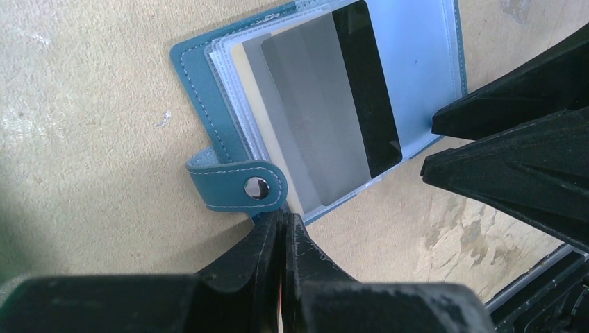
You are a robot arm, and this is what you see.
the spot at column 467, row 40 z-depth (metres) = 0.185
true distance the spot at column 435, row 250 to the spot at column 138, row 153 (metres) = 0.207
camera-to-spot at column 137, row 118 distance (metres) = 0.117
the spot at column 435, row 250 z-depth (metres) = 0.223
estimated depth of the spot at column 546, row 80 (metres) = 0.139
